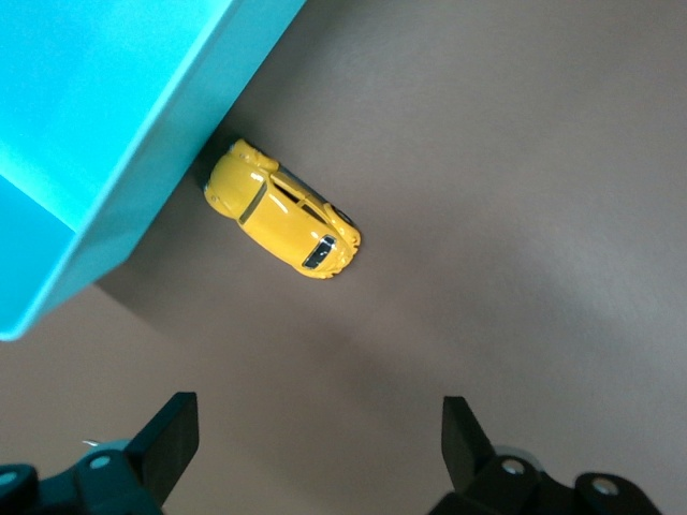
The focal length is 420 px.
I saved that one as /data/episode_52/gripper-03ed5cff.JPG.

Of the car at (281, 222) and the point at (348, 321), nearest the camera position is the car at (281, 222).
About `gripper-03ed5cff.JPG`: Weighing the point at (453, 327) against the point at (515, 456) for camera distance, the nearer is the point at (515, 456).
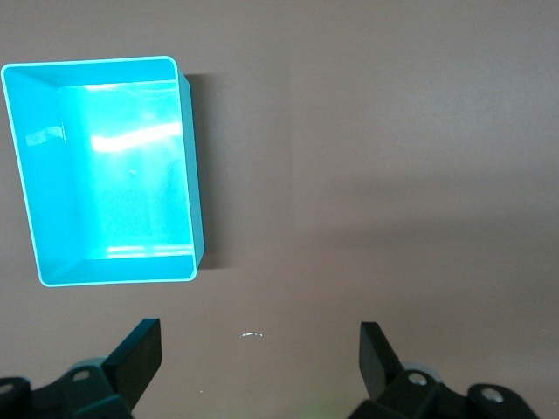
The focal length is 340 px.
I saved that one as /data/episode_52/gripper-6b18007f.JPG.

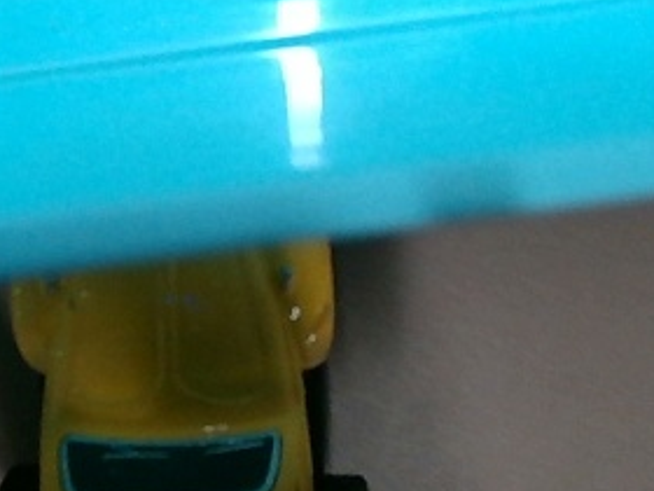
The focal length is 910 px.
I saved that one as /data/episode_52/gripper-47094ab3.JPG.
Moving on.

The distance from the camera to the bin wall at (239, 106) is 6.0 in.
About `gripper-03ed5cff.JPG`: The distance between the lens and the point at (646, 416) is 12.0 in.
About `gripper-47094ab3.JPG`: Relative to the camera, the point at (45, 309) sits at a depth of 5.3 in.
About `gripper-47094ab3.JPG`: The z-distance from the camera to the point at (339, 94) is 6.1 in.
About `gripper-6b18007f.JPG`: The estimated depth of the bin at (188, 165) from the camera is 20.2 in.
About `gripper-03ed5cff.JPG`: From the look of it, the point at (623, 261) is 10.7 in from the camera.
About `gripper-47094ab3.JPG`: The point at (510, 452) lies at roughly 7.0 in from the camera.
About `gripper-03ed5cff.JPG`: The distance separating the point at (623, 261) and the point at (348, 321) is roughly 7.4 in.
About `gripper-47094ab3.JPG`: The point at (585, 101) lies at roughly 6.3 in from the camera.
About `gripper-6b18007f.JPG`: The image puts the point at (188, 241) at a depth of 23.9 in.
